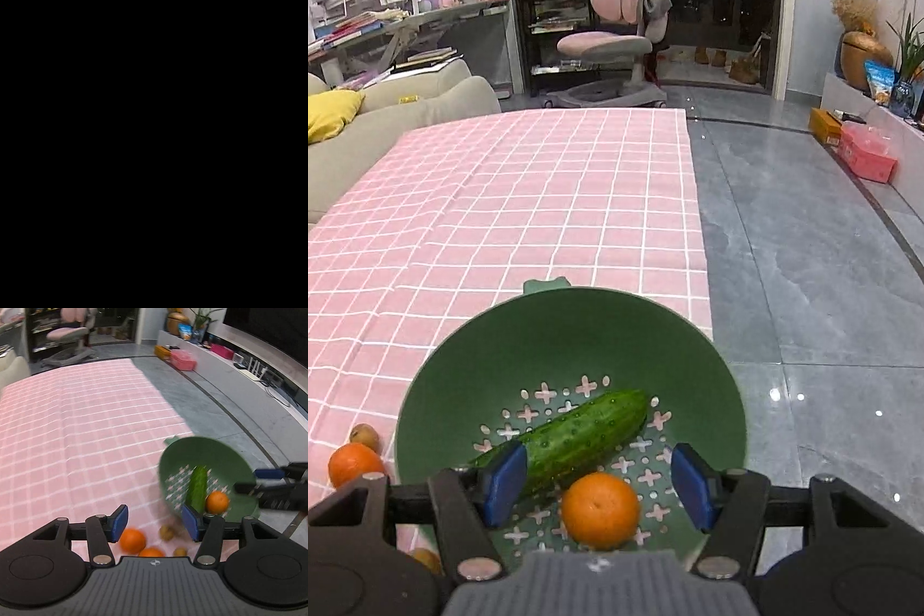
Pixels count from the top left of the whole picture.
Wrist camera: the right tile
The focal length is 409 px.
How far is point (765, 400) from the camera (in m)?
0.775
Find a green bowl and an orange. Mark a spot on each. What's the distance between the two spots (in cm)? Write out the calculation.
Green bowl: at (710, 370), depth ≈ 24.1 cm
Orange: at (601, 511), depth ≈ 22.2 cm
Gap across the image ≈ 10.4 cm
Depth gap = 24.1 - 22.2 = 1.9 cm
Distance = sqrt(gap across the image^2 + depth gap^2) = sqrt(10.4^2 + 1.9^2) = 10.6 cm
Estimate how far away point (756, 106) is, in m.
2.030
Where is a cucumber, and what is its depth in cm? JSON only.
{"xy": [576, 440], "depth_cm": 24.8}
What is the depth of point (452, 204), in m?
0.527
